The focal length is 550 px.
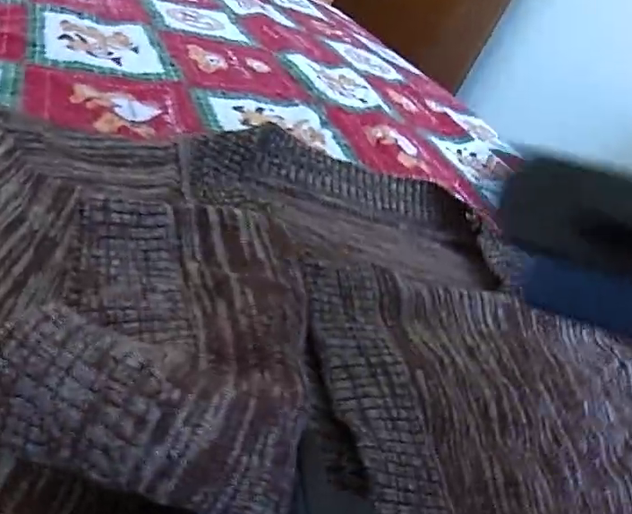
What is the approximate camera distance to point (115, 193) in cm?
18.2

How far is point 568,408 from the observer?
19.7 cm

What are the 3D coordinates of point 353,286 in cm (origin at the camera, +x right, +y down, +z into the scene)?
(1.3, 1.0, 19.3)

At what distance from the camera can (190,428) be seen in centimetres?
9.2

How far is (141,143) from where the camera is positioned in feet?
0.687

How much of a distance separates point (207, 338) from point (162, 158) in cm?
9.7

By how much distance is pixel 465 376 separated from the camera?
18.3cm

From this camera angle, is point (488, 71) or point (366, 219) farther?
point (488, 71)

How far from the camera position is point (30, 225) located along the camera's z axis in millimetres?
148

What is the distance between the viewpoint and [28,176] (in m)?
0.165

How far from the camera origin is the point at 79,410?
0.289ft

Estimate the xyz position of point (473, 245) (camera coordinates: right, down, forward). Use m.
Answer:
(0.078, -0.006, 0.266)

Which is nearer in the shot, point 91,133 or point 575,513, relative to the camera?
point 575,513

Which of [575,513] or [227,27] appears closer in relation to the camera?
[575,513]

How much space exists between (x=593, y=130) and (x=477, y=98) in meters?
0.558

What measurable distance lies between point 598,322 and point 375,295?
8.7 cm

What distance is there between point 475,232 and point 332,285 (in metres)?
0.111

